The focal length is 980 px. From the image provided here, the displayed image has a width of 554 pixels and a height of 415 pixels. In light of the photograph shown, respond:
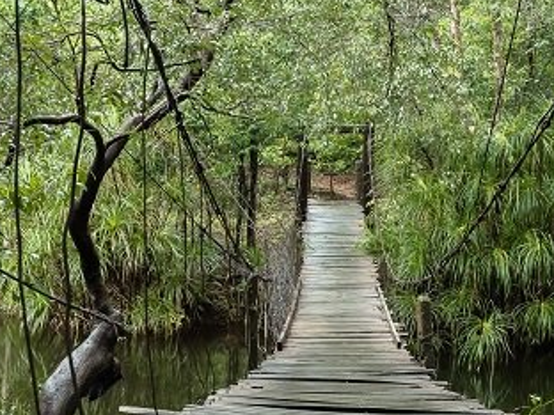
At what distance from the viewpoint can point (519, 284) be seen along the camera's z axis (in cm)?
826

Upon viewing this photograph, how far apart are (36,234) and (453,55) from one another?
379 cm

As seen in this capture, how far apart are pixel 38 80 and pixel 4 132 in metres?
0.68

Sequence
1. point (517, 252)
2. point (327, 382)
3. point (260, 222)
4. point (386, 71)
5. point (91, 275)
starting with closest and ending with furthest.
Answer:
point (327, 382) → point (91, 275) → point (386, 71) → point (517, 252) → point (260, 222)

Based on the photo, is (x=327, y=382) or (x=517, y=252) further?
(x=517, y=252)

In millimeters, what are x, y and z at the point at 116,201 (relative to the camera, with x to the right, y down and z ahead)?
(-1371, -53, 8549)

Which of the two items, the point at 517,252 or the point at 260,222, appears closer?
the point at 517,252

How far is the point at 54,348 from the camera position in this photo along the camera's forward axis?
900cm

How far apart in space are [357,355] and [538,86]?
4.93m

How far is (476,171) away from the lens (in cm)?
841

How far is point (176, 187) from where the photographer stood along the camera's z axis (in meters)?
8.91

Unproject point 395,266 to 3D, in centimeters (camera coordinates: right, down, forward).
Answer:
(102, 51, 842)

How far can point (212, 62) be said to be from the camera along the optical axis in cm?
567

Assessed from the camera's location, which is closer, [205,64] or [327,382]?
[327,382]

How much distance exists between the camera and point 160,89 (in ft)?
17.4

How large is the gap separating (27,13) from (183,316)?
4.51m

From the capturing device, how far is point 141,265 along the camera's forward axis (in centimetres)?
900

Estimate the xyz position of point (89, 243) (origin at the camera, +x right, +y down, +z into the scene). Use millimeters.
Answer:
(-911, 178, 4881)

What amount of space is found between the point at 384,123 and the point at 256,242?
174 cm

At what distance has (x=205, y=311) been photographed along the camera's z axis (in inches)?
391

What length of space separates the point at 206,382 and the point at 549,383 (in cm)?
280

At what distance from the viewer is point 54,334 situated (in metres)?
9.35

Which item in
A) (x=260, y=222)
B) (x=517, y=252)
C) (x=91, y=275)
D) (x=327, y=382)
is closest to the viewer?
(x=327, y=382)
